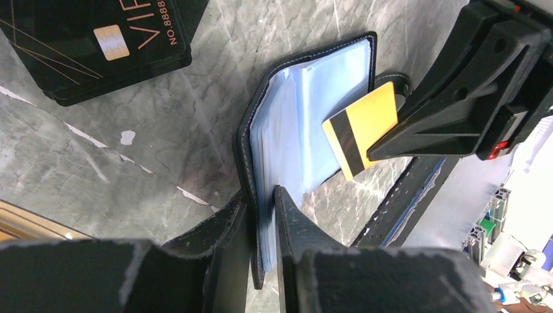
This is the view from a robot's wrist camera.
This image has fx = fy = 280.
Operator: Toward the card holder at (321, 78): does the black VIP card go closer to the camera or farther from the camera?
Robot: farther
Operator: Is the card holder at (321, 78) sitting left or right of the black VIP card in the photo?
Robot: right
